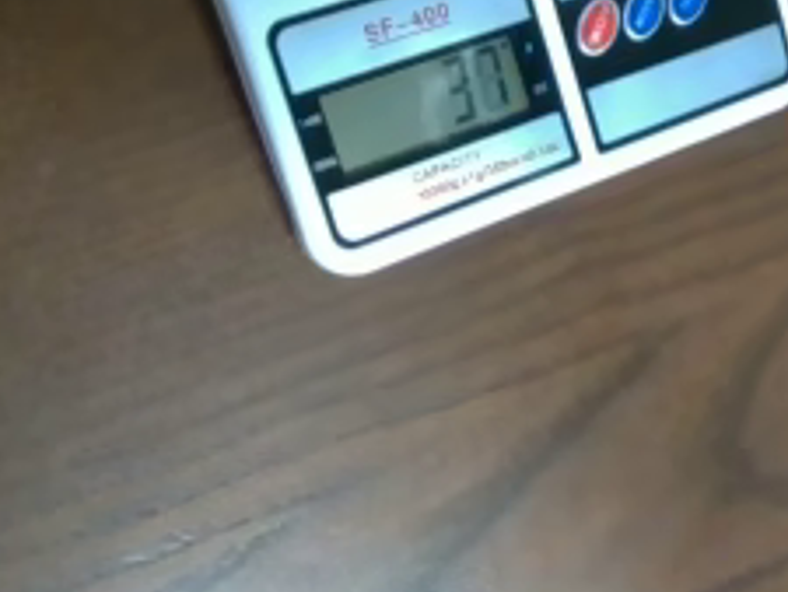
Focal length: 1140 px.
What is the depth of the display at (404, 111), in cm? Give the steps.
Actual size ≈ 5.1 cm
Edge pixels: (332, 137), (521, 70)
Size in pixels = √((521 - 332)² + (137 - 70)²) = 201 px
Distance from the camera = focal length · actual size / size in pixels = 1140 · 5.1 / 201 = 28.9 cm
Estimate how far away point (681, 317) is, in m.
0.32
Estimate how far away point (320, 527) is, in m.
0.27
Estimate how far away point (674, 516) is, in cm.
31.0
